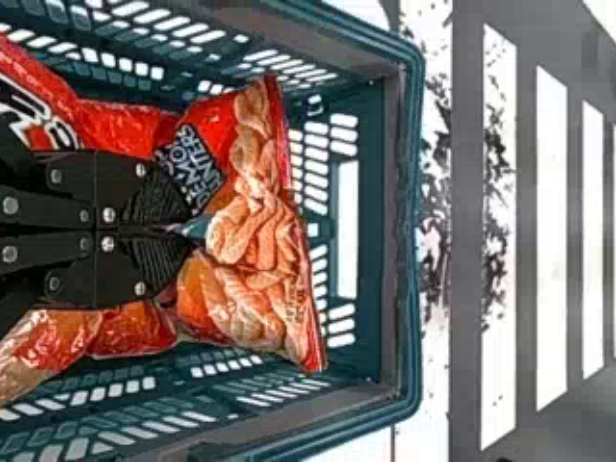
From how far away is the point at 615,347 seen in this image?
3.874m

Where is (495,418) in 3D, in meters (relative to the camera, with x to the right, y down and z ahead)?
(1.032, 1.032, 2.247)

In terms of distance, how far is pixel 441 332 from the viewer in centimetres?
190.2

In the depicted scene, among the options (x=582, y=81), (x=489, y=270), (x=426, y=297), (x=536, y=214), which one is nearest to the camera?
(x=426, y=297)

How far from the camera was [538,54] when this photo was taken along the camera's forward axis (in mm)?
2669

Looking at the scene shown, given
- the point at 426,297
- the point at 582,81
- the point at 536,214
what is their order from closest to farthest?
the point at 426,297
the point at 536,214
the point at 582,81

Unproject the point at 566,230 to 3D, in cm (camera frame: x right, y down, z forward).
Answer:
(191.6, -0.7, 300.5)

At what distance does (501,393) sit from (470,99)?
1.619 metres

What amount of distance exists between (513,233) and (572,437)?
6.115 feet

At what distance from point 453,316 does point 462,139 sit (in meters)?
0.867

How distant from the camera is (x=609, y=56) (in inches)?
150.03

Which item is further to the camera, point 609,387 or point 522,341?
point 609,387

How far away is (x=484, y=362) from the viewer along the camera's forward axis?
216.4 centimetres

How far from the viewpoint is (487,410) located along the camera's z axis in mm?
2193

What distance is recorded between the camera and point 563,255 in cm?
294.2

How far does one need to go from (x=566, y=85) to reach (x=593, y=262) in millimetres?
1505

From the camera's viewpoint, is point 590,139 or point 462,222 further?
point 590,139

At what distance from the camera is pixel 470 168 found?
6.821 ft

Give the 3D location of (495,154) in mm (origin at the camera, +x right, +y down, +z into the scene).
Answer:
(1040, -421, 2268)

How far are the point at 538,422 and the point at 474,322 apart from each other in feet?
3.715

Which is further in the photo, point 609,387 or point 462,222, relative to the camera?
point 609,387

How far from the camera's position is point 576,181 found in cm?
316.2

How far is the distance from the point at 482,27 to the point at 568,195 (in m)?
1.559
